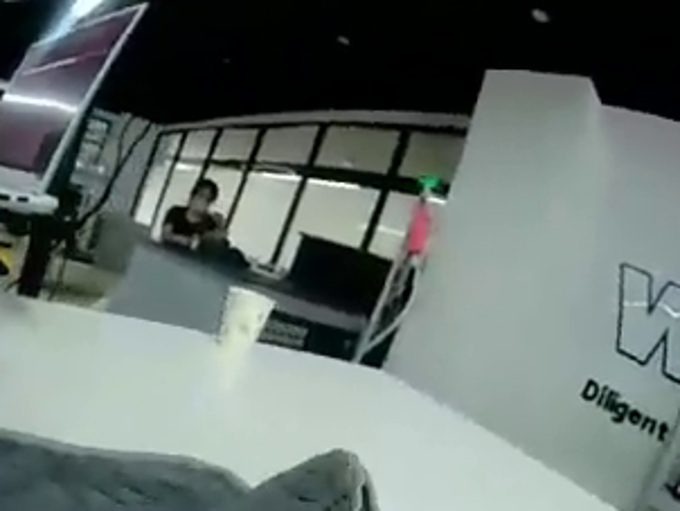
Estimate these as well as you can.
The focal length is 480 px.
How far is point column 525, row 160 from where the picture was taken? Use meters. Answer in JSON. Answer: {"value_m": 2.65}
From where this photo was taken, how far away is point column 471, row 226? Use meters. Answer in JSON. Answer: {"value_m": 2.74}
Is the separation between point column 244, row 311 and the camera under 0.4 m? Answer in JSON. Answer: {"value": false}
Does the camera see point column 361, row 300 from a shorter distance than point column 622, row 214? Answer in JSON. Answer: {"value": false}
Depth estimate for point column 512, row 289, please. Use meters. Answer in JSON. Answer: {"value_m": 2.54}
